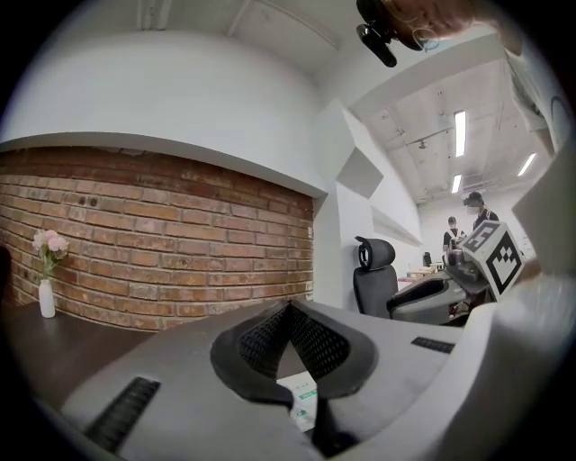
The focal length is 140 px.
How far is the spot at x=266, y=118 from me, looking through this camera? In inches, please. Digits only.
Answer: 22.9
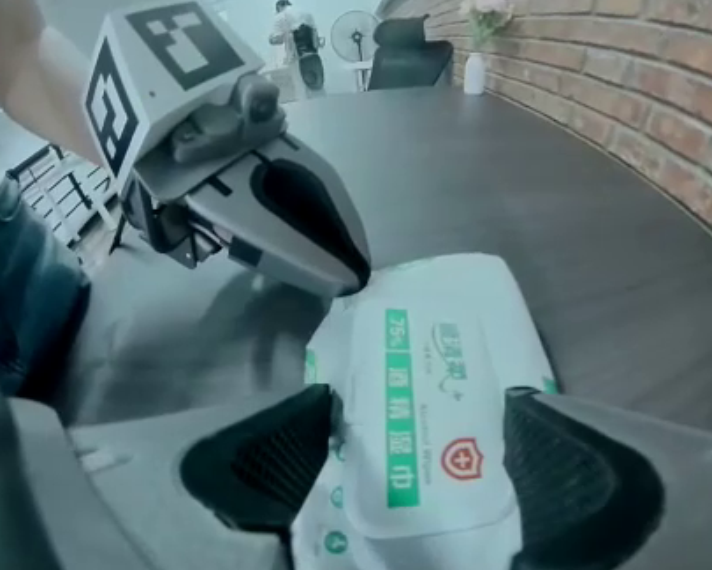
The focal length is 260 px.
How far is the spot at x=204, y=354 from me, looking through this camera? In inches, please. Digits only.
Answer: 7.7
